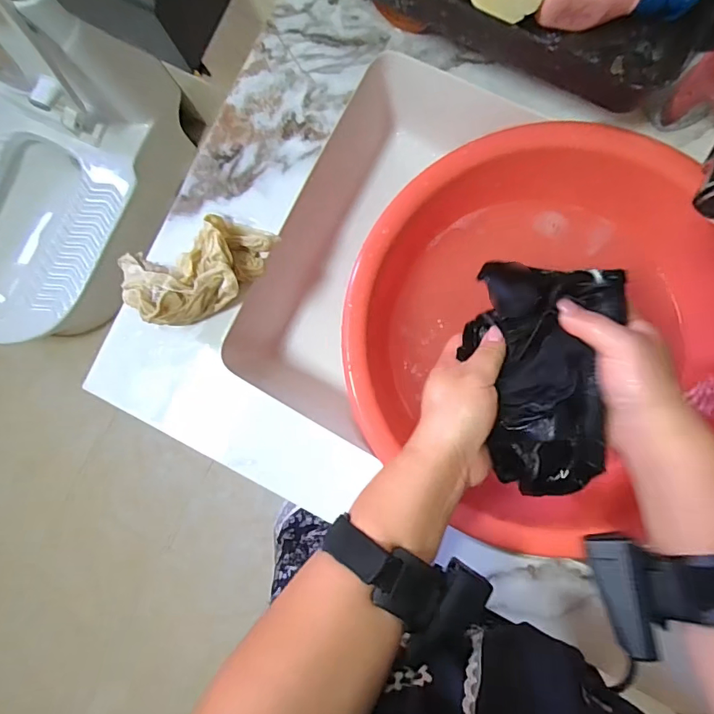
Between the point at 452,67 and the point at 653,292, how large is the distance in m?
0.29

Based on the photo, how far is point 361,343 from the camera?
0.41 metres

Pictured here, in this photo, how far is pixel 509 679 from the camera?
0.29m

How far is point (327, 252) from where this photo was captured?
1.643ft

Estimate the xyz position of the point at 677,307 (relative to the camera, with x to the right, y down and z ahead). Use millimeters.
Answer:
(311, -48, 458)

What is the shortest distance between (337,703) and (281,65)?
47.5cm

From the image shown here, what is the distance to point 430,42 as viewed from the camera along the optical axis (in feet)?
1.33

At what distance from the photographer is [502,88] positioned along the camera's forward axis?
411mm

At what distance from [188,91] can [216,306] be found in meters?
0.90

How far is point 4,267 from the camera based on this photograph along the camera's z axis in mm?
1000

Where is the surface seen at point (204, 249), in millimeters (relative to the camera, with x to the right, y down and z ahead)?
(-125, -88, 390)

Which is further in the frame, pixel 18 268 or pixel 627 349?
pixel 18 268

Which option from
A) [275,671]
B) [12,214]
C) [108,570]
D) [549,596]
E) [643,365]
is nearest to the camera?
[275,671]

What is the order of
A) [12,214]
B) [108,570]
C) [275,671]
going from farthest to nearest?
[108,570] > [12,214] > [275,671]

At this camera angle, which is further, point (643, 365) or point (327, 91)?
point (327, 91)

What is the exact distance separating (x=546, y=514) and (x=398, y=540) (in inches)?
7.71

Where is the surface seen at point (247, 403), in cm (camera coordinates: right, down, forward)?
(-10.5, 4.4, 45.3)

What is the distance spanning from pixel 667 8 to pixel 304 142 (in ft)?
0.92

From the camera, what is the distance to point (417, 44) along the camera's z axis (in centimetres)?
40.8

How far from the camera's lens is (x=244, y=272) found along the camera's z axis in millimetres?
404

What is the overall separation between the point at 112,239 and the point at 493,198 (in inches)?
34.53

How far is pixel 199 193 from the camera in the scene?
41.9 cm

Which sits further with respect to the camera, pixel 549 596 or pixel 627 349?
pixel 549 596
